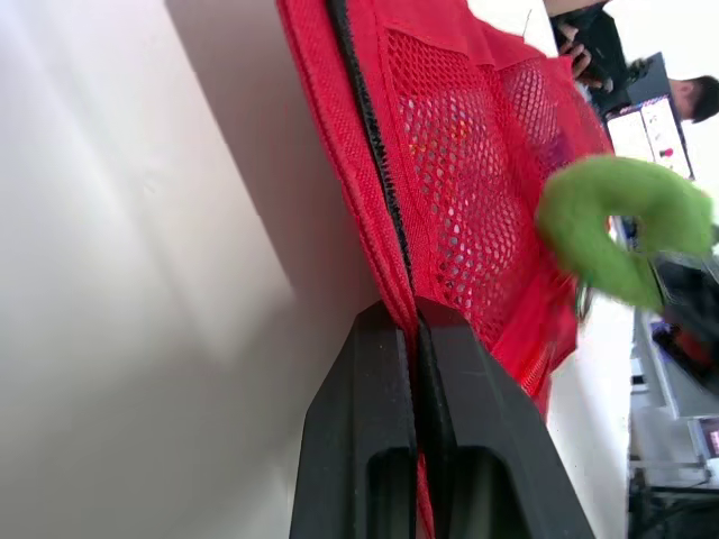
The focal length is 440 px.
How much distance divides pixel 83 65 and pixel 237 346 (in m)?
0.05

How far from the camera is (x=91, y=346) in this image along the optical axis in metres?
0.06

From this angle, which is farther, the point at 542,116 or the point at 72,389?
the point at 542,116

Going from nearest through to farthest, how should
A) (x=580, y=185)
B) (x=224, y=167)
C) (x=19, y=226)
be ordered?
1. (x=19, y=226)
2. (x=224, y=167)
3. (x=580, y=185)

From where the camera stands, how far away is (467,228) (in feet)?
0.43

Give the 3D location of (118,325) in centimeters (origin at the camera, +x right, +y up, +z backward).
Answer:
(-3.8, -0.8, -6.7)

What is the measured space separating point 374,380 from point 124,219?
4.8 centimetres

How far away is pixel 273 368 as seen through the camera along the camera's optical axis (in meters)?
0.08

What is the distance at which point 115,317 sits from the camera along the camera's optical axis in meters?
0.07

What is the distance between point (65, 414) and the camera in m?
0.06

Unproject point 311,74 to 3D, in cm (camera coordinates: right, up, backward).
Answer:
(-1.0, 3.7, -8.1)

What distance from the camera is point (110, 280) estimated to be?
0.223 feet

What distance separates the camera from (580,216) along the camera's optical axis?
15.6cm

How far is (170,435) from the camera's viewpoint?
6.9cm

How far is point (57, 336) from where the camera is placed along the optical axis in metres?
0.06

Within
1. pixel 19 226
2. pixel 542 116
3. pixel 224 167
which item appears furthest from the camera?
pixel 542 116

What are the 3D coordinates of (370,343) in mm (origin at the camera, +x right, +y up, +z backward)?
(1, -12, -73)

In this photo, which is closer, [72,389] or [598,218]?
[72,389]

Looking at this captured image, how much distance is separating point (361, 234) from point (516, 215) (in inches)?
3.90

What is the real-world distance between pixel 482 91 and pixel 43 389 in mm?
166

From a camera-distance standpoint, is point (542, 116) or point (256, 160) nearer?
point (256, 160)

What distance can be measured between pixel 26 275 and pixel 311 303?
0.161 feet

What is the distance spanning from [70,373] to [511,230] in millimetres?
137
